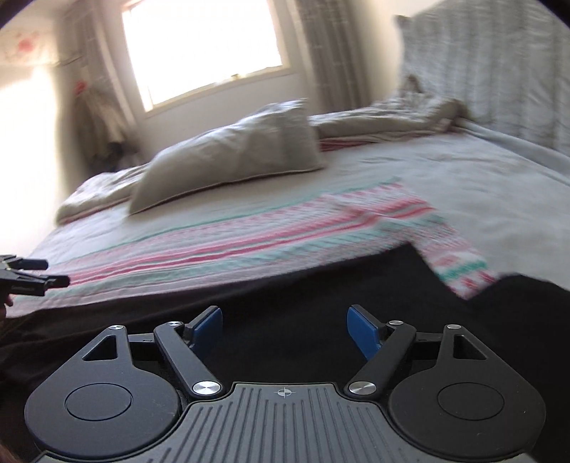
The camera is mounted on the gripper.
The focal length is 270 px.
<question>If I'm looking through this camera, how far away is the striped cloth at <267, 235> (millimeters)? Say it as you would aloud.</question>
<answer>four hundred forty-two millimetres</answer>
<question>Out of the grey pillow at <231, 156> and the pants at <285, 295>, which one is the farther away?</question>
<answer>the grey pillow</answer>
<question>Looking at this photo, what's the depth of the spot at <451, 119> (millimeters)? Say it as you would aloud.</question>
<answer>seven hundred seventy-four millimetres</answer>
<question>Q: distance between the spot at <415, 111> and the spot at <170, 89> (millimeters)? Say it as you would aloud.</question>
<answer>two thousand fifty-four millimetres</answer>
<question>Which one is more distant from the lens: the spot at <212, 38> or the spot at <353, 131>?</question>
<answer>the spot at <212, 38></answer>
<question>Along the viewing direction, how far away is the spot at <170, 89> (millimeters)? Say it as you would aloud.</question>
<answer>one thousand eight hundred ninety-six millimetres</answer>
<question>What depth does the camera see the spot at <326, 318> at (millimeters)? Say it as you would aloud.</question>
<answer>two hundred sixty-one millimetres</answer>
